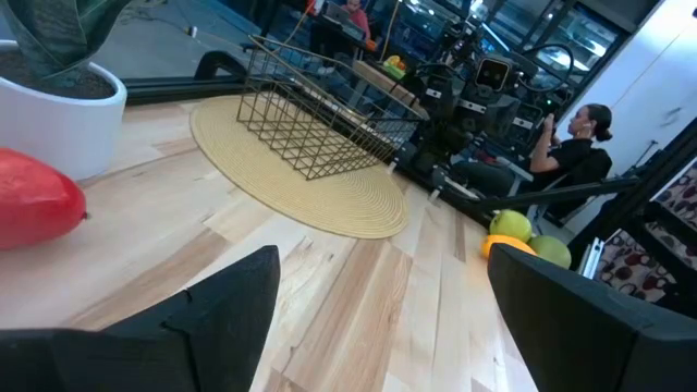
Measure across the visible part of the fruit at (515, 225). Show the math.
Real size ≈ 7.1 cm
Edge pixels: (493, 220), (531, 229)
Size in pixels = sqrt((531 - 493)^2 + (229 - 220)^2) = 39 px
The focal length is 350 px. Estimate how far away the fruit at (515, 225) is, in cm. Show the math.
Depth = focal length * real size / size in pixels = 350 * 7.1 / 39 = 63.7 cm
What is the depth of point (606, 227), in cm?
68.8
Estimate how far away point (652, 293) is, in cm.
232.7
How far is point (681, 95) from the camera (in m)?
3.333
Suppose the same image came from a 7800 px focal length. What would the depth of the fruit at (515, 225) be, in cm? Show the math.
Depth = focal length * real size / size in pixels = 7800 * 7.1 / 39 = 1420.0 cm
